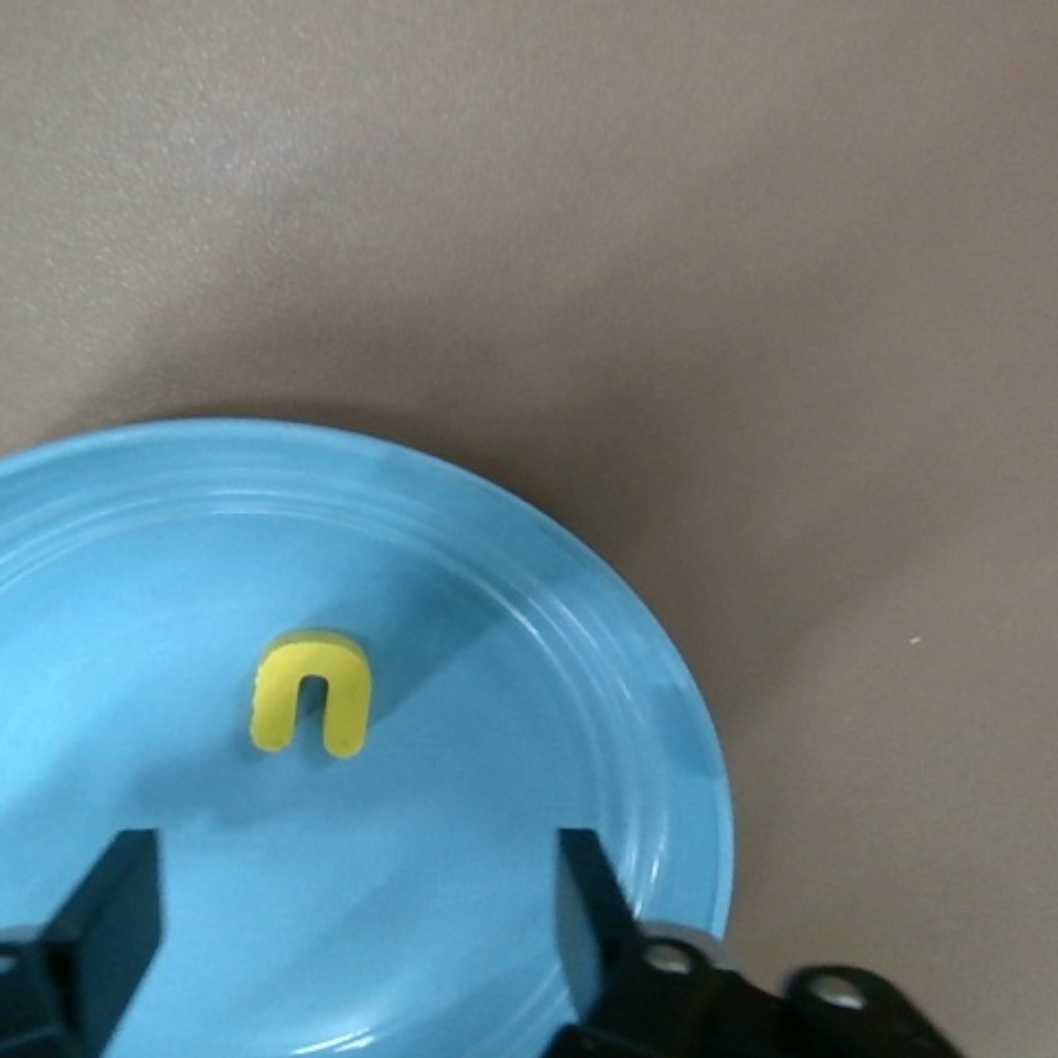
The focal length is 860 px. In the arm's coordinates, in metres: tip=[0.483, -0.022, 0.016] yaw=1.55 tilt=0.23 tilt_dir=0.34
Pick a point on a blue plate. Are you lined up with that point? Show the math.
Blue plate: pixel (12, 682)
Spot straight below the gripper: (356, 800)
Error right in the image ≈ -0.068 m
Error up in the image ≈ 0.032 m
Image right, in the arm's axes = (cos(yaw), sin(yaw)) = (cos(1.55), sin(1.55)) = (0.021, 1.000)
Image up, in the arm's axes = (-sin(yaw), cos(yaw)) = (-1.000, 0.021)
Move = error right × image right + error up × image up = -0.068 × (0.021, 1.000) + 0.032 × (-1.000, 0.021) = (-0.033, -0.067) m
Goal = tip + move = (0.483, -0.022) + (-0.033, -0.067) = (0.450, -0.089) m
Length of the move = √((-0.033)² + (-0.067)²) = 0.075 m
Lined up (within 0.02 m)? 0.075 ≥ 0.02, so no
